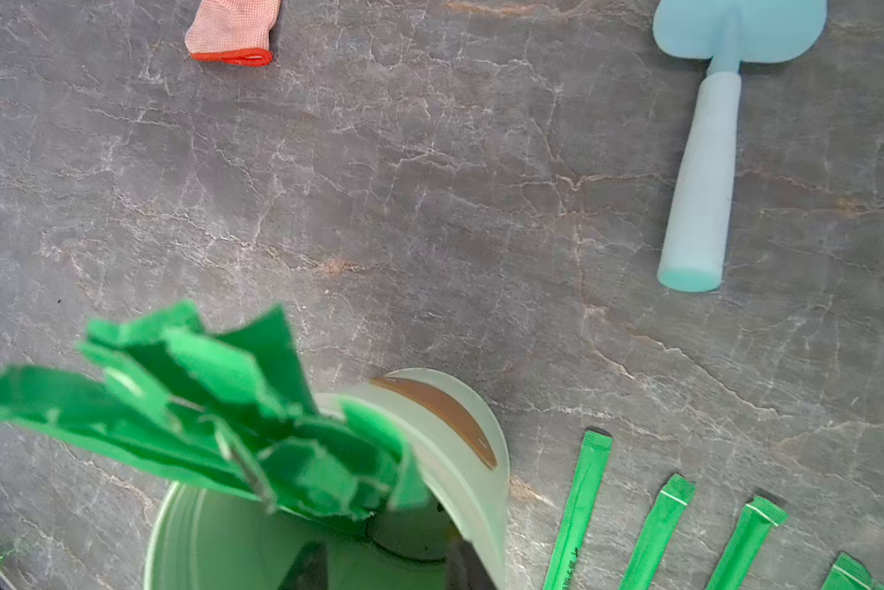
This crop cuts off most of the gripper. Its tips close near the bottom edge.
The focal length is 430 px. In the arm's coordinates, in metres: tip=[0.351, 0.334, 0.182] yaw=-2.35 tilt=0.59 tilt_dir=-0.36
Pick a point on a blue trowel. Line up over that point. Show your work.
Blue trowel: at (725, 81)
Going straight down, the gripper lands at: (461, 436)
Offset right in the image ≈ 0.134 m
Offset up in the image ≈ 0.172 m
Image right, in the arm's axes = (cos(yaw), sin(yaw)) = (cos(-2.35), sin(-2.35)) = (-0.703, -0.711)
Image up, in the arm's axes = (-sin(yaw), cos(yaw)) = (0.711, -0.703)
Move = offset right × image right + offset up × image up = 0.134 × (-0.703, -0.711) + 0.172 × (0.711, -0.703) = (0.028, -0.216) m
Goal = tip + move = (0.351, 0.334) + (0.028, -0.216) = (0.379, 0.118) m
Distance to move = √(0.028² + (-0.216)²) = 0.218 m
Lined up already (within 0.02 m)? 0.218 ≥ 0.02, so no
